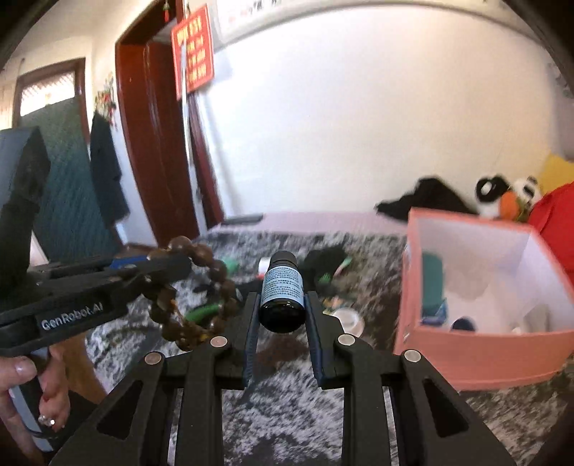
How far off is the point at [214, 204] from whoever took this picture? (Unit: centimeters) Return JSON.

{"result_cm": 112.2}

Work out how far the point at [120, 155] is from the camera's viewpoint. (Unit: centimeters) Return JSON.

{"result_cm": 147.8}

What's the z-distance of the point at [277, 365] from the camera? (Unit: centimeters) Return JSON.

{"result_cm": 28.5}

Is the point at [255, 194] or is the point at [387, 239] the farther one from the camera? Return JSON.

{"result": "point at [255, 194]"}

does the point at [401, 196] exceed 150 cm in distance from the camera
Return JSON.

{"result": false}

